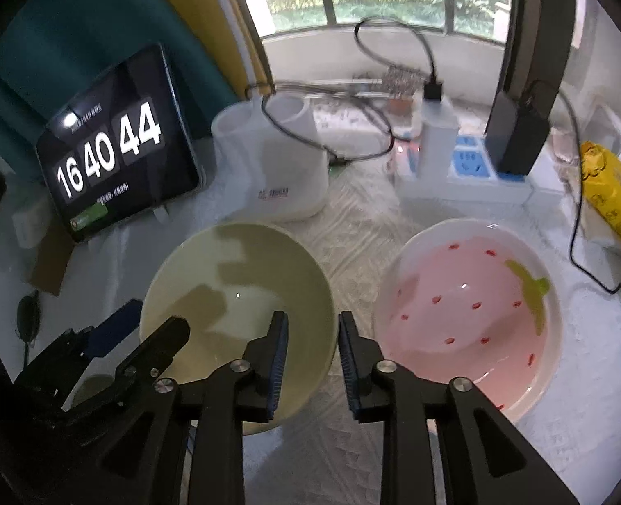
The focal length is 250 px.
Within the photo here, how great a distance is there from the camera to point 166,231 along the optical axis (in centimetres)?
23.7

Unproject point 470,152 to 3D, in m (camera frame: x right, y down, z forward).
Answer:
(0.146, -0.091, 0.183)

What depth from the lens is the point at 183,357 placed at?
5.49 inches

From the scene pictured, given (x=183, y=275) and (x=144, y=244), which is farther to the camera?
(x=144, y=244)

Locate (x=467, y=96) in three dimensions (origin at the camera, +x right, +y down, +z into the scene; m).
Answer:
(1.052, -1.044, 1.202)

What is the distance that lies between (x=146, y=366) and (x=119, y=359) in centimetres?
14.8

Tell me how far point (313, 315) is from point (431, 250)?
78 mm

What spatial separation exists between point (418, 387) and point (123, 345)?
259mm

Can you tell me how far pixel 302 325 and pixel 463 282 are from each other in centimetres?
11.0

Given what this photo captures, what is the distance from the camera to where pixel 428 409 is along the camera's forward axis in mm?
63

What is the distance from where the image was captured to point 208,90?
0.659 feet

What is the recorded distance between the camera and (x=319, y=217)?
21.3cm

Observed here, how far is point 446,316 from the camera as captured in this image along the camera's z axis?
153 millimetres

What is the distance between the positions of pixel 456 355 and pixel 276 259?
0.14 m

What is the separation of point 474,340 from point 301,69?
175.7cm

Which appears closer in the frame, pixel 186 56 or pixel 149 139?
pixel 186 56

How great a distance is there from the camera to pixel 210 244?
15.0 centimetres

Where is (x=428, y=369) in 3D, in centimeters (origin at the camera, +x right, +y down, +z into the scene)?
(7.9, 7.8, 14.3)

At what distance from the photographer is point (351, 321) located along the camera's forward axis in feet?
0.35

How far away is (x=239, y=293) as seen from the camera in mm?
170

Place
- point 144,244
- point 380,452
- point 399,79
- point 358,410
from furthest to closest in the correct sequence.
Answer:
point 399,79 → point 144,244 → point 380,452 → point 358,410

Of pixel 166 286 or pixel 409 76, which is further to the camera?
pixel 409 76

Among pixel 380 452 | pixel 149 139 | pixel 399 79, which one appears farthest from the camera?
pixel 399 79
